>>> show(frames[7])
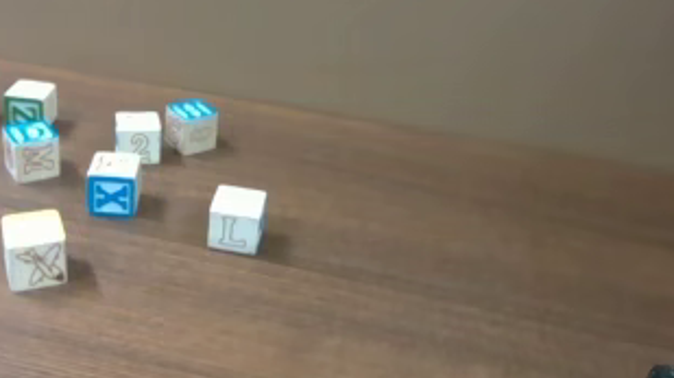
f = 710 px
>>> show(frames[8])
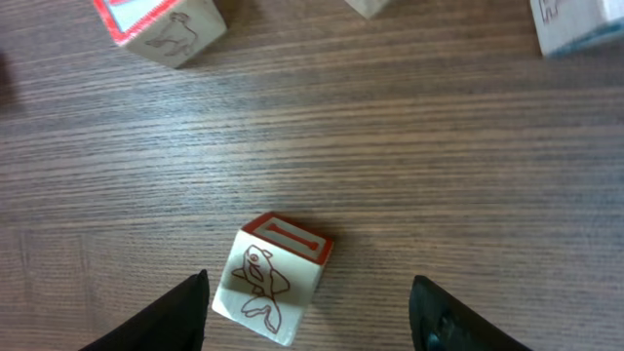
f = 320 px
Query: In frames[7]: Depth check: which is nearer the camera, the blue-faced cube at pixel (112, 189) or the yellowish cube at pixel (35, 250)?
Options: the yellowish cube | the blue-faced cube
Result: the yellowish cube
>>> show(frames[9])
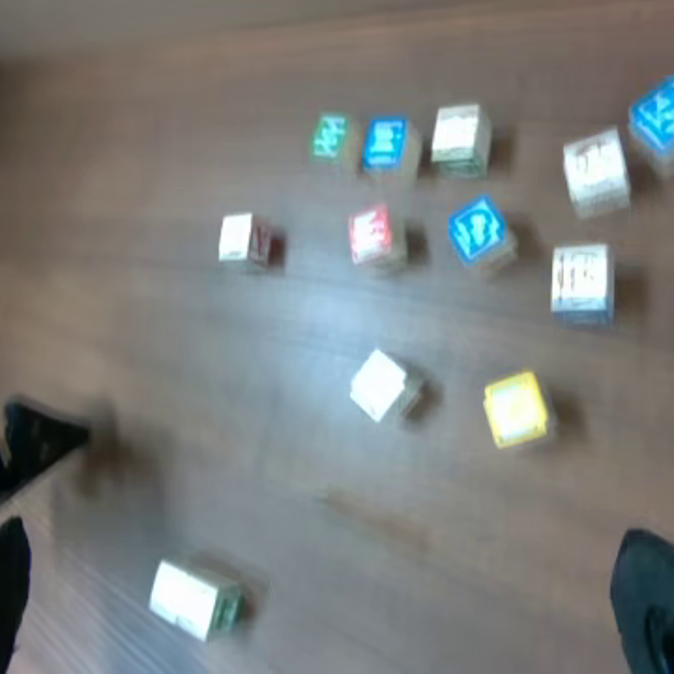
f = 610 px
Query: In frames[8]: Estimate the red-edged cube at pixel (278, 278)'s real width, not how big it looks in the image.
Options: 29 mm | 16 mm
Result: 29 mm
